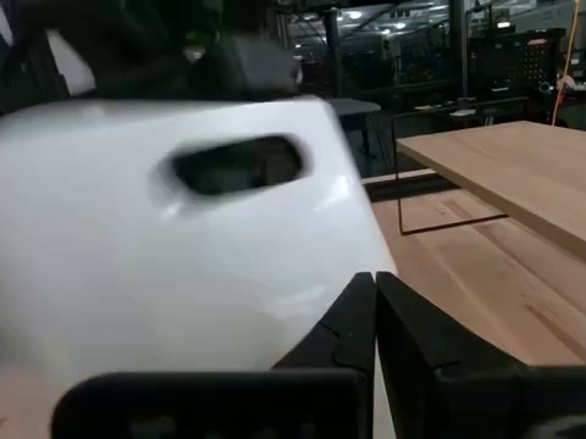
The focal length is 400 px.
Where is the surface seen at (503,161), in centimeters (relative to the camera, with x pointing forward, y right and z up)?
(37.0, 20.8, 5.8)

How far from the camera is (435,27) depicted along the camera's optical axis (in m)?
3.122

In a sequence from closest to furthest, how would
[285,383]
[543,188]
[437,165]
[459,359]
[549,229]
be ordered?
[285,383] < [459,359] < [549,229] < [543,188] < [437,165]

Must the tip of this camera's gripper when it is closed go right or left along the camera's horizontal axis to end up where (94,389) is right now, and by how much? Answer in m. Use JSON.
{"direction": "left", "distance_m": 0.041}

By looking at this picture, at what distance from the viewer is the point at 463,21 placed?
10.002 ft

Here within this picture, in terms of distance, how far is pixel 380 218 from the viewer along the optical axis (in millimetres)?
686

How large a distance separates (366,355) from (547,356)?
34.3 cm

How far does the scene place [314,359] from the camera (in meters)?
0.061

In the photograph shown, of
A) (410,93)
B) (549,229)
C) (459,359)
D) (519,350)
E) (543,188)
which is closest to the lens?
(459,359)

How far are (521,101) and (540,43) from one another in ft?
1.148

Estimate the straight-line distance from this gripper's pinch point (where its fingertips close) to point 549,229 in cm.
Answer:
17.9

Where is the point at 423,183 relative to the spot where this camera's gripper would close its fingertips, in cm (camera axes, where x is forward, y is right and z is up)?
(70.1, 24.9, 9.5)

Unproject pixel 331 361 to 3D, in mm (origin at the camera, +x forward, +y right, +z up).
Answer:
(60, 6, -22)

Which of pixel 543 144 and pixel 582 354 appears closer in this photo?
pixel 582 354

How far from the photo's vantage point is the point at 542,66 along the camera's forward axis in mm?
2273

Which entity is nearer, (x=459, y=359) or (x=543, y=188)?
(x=459, y=359)

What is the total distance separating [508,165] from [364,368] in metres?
0.361

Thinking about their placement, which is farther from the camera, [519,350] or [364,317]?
[519,350]

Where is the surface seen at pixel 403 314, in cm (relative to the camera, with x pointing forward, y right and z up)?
(7.7, 2.2, -1.9)

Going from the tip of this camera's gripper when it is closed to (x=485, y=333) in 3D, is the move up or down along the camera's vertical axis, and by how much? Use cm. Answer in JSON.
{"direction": "down", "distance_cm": 9.0}

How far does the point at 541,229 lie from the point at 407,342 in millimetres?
214

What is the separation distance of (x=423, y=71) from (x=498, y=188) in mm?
3302

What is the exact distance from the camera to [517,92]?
234.7 cm

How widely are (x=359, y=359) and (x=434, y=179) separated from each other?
2.699 feet

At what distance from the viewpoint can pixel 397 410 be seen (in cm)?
7.9

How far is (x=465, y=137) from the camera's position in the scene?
1.642ft

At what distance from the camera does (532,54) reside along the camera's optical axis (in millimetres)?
2270
